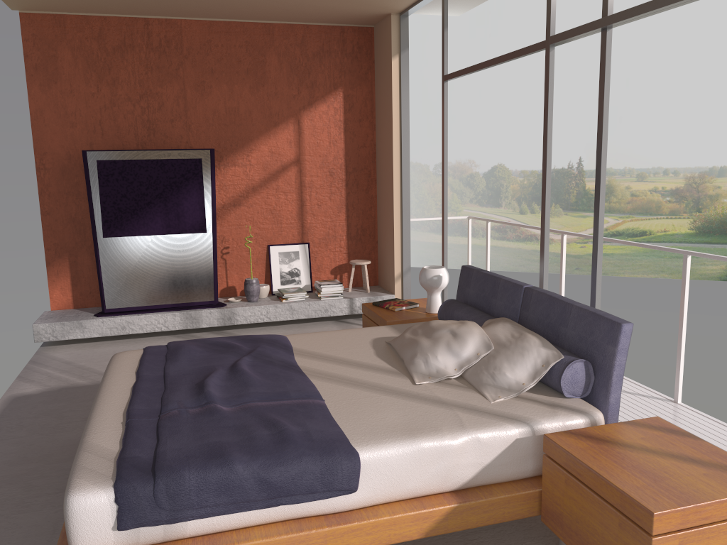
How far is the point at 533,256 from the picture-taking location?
22831mm

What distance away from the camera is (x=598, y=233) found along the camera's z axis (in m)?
3.64

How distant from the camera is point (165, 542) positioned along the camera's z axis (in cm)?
232

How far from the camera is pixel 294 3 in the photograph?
585 cm

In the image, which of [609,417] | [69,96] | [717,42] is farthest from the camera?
[717,42]

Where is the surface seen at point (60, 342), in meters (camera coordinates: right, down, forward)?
(-2.99, 0.69, 6.21)

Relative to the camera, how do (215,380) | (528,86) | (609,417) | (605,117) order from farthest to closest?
(528,86) → (605,117) → (215,380) → (609,417)

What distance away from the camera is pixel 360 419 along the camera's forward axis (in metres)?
2.74

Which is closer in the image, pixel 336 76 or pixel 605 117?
pixel 605 117

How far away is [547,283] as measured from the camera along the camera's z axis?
164 inches

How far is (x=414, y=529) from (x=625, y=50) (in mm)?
21580

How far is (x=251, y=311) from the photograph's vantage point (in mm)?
6388

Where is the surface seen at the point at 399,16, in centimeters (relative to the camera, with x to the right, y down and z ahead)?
(36, -258, 635)

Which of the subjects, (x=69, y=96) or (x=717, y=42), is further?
(x=717, y=42)

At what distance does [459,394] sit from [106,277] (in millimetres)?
4252

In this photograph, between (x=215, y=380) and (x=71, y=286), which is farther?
(x=71, y=286)

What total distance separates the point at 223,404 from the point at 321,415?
1.50 ft

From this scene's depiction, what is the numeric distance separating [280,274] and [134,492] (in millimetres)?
4776

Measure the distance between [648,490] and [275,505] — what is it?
131cm

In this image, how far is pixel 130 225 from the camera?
239 inches

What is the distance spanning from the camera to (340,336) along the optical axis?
160 inches

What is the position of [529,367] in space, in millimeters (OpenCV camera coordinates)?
(795, 458, 3020)

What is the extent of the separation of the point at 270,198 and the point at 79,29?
2.43 m
